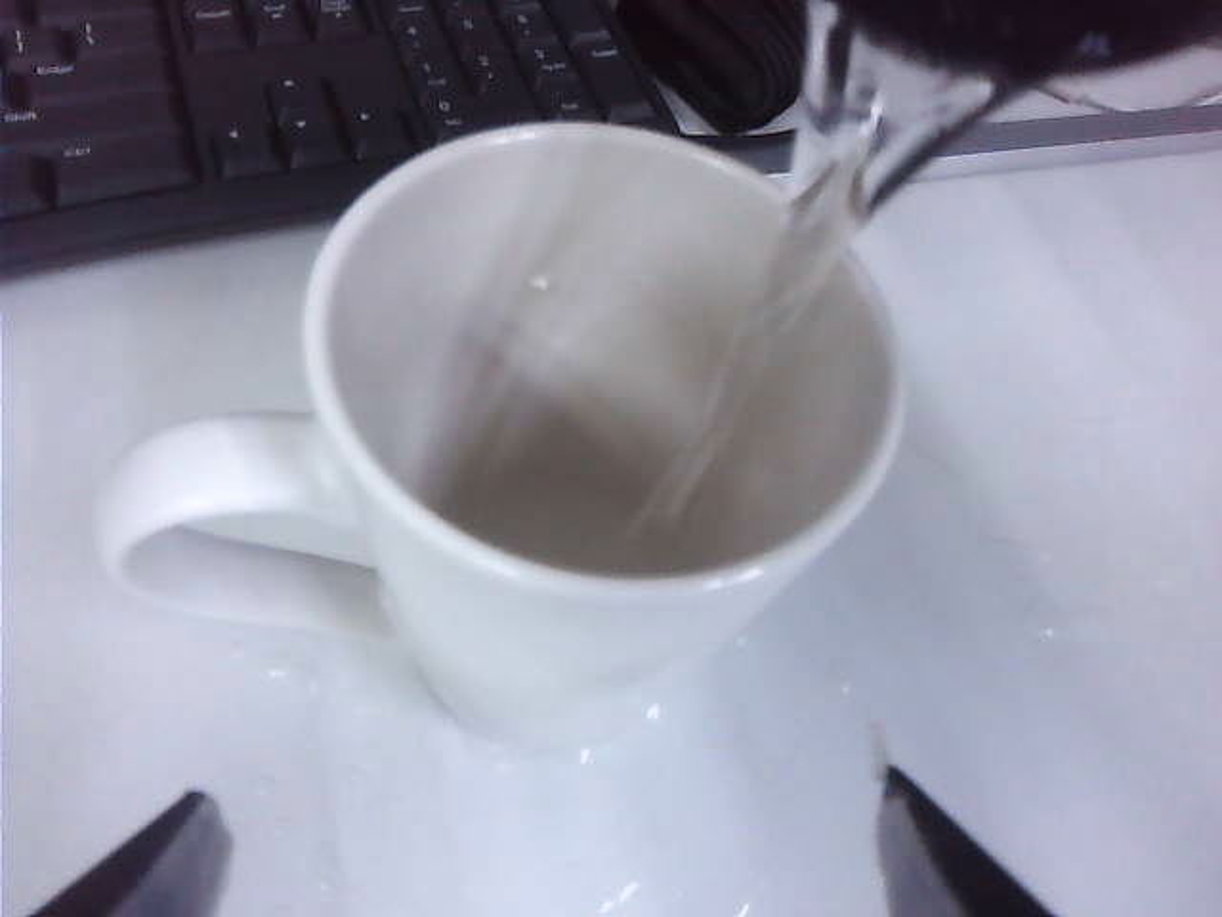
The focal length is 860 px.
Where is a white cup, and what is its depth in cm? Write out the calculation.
Pixel: (587, 249)
Edges: (362, 629), (766, 180)
Size in the image = √((766 - 362)² + (629 - 180)²) = 604 px
Real size ≈ 12.0 cm
Depth = focal length × real size / size in the image = 860 × 12.0 / 604 = 17.1 cm
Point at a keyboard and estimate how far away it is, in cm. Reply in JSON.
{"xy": [163, 119], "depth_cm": 25.7}
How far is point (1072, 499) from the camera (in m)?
0.275
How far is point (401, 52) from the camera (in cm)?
28.6
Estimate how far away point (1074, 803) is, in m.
0.226
